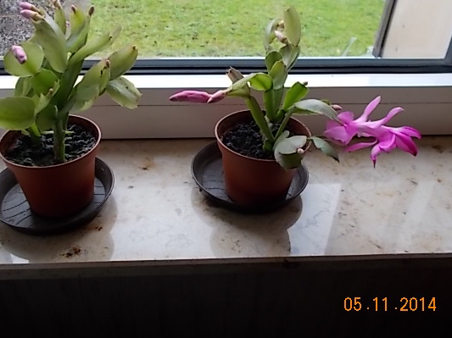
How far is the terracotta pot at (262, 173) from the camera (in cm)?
46.6
